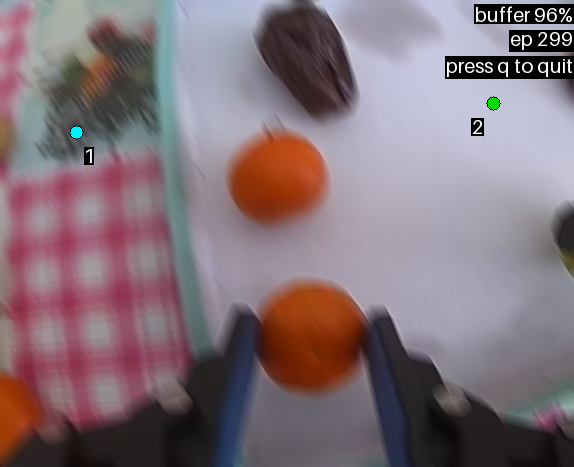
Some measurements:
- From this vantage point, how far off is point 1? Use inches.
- Approximately 7.0 inches.
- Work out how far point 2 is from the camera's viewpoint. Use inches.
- 7.3 inches from the camera.
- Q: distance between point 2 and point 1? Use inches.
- Roughly 8.3 inches in a straight line.
